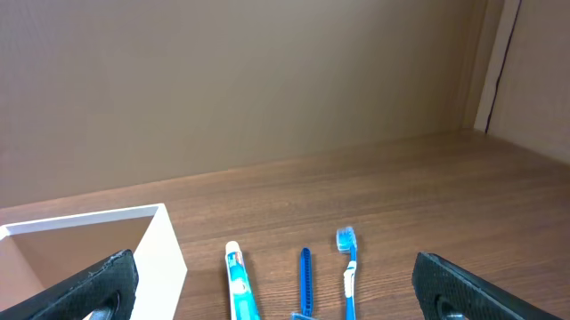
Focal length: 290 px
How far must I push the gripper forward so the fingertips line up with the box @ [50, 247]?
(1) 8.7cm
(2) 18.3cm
2
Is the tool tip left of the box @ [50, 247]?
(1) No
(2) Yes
1
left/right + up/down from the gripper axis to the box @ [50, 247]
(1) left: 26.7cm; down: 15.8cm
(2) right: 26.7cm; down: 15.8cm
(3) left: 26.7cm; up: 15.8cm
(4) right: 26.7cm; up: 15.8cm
1
